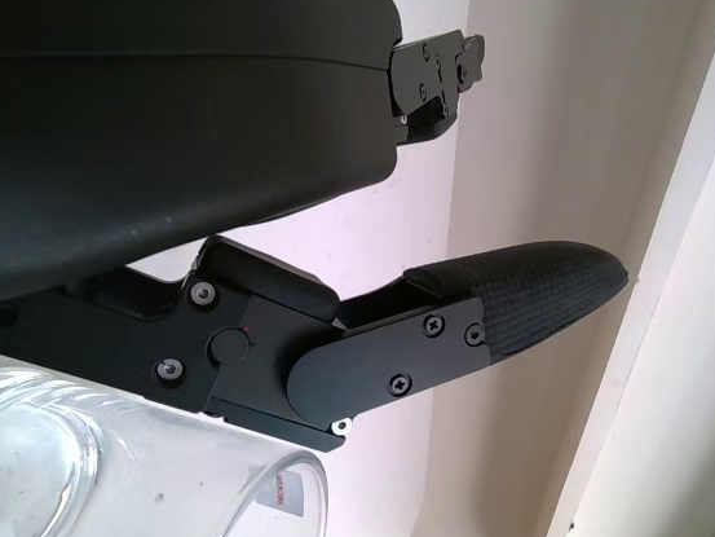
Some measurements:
1. Is it more than 490 millimeters from the camera to the point at (610, 478)? Reply YES or NO.
YES.
2. Locate the cup and estimate the distance from the camera (millimeters). If it isn't there, say 'N/A'.
(93, 493), 151 millimeters
